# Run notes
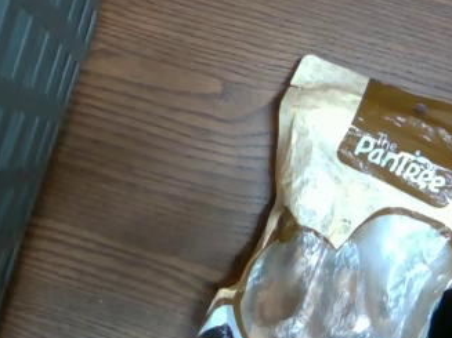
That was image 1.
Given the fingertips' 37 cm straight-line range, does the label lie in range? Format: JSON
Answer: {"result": true}
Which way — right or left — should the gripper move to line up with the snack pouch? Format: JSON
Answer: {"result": "right"}
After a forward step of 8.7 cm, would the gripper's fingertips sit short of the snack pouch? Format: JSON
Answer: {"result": true}
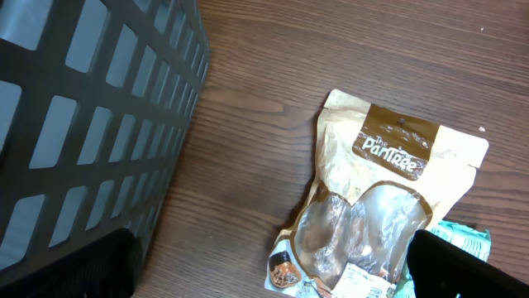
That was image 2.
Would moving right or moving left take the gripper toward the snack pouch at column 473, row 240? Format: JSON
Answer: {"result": "right"}
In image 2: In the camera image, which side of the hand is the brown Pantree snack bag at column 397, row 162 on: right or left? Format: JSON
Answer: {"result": "right"}
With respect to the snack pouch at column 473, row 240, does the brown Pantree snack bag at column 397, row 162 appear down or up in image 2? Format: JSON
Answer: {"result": "up"}
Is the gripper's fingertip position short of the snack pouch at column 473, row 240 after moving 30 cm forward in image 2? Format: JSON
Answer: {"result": false}
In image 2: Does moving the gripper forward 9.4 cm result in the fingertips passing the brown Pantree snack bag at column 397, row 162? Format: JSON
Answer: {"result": false}
